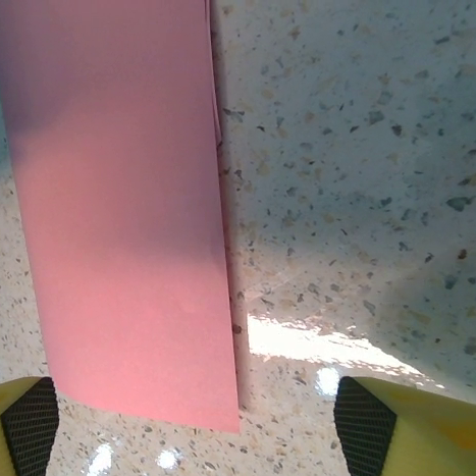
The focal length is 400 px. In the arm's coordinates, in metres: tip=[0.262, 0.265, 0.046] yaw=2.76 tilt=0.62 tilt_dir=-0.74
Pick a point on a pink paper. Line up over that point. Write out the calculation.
Pink paper: pixel (105, 81)
Where the gripper would land: (264, 333)
Offset right in the picture ≈ -0.060 m
Offset up in the picture ≈ 0.078 m
Picture right, in the arm's axes = (cos(yaw), sin(yaw)) = (cos(2.76), sin(2.76)) = (-0.928, 0.372)
Picture up, in the arm's axes = (-sin(yaw), cos(yaw)) = (-0.372, -0.928)
Move = offset right × picture right + offset up × picture up = -0.060 × (-0.928, 0.372) + 0.078 × (-0.372, -0.928) = (0.027, -0.095) m
Target = tip + move = (0.262, 0.265) + (0.027, -0.095) = (0.289, 0.170) m
Distance to move = √(0.027² + (-0.095)²) = 0.099 m
Already lined up (within 0.02 m)? 0.099 ≥ 0.02, so no
